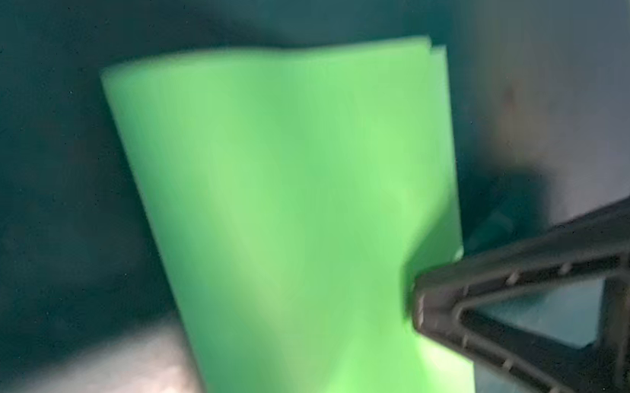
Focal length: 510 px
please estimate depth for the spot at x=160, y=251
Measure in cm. 13 centimeters
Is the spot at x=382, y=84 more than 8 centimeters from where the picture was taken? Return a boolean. true
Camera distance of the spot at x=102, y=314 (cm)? 13 centimeters
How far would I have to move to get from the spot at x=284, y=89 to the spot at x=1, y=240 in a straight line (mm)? 62 millimeters
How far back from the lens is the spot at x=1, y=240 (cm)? 12 centimeters
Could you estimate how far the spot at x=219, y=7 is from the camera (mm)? 125 millimeters
